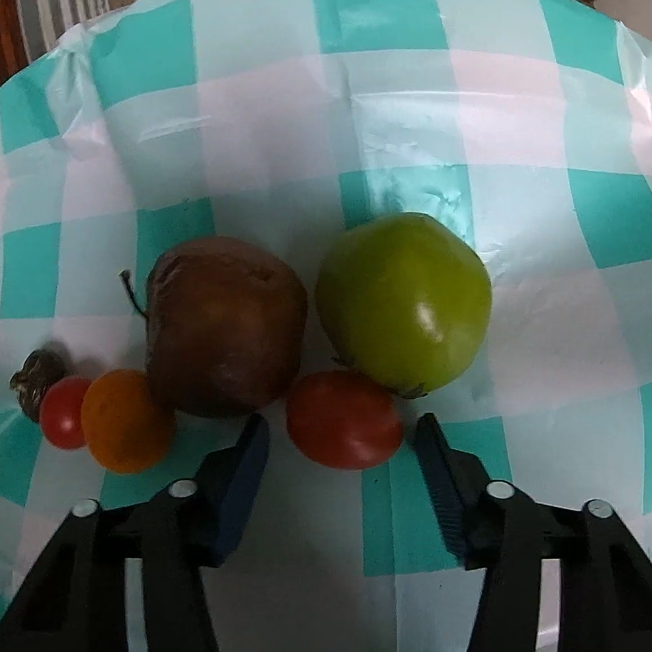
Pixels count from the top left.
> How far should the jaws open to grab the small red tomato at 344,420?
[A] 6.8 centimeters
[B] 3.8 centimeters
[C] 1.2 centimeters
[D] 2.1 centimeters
B
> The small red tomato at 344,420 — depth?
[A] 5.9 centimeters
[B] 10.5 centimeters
B
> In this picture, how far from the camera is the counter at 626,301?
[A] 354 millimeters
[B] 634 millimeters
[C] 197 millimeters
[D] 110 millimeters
D
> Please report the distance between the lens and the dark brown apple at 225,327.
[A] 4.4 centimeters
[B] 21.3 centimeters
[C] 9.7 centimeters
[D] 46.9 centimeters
C
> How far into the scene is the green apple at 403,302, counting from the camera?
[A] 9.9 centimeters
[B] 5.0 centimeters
A
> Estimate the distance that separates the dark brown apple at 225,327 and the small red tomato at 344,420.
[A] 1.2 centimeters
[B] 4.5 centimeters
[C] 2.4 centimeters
B
